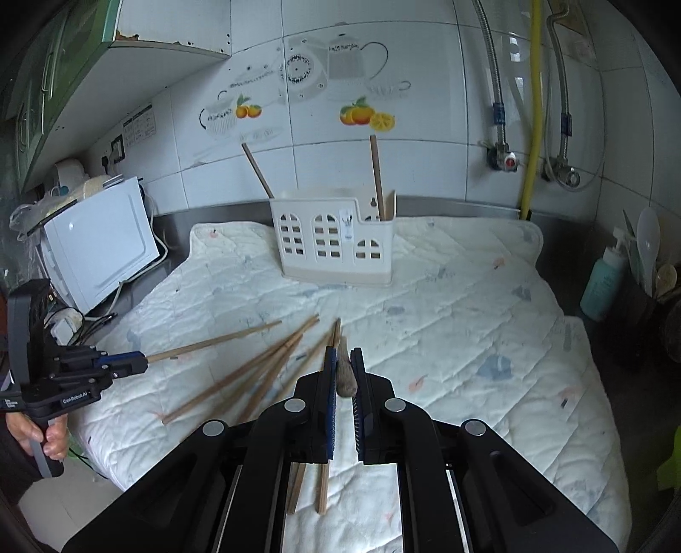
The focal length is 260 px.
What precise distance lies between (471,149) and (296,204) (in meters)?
0.326

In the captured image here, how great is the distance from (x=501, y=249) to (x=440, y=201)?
0.491 ft

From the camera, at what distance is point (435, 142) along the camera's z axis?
1.284ft

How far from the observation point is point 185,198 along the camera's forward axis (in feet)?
1.897

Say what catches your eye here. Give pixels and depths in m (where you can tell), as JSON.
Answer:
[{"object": "blue bottle", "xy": [602, 285]}, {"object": "yellow hose", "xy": [536, 127], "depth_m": 0.291}, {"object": "white microwave", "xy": [100, 243]}]

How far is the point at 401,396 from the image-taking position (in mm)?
240

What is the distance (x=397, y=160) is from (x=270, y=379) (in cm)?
41.3

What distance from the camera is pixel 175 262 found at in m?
0.609

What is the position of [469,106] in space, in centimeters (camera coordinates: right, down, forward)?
(22.7, -32.1, 33.4)

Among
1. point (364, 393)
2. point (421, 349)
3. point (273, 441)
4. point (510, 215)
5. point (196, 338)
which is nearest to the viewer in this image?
point (273, 441)

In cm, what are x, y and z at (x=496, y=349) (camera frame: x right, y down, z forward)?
(18.9, 7.2, 27.1)

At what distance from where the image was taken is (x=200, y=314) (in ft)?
1.248

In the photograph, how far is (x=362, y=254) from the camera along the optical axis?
391 mm

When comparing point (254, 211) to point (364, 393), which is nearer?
point (364, 393)

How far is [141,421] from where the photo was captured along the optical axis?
0.208 metres

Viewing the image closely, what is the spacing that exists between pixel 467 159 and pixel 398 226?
18.5 centimetres

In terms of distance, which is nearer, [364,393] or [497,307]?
[364,393]

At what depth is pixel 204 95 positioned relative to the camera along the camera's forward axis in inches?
16.26
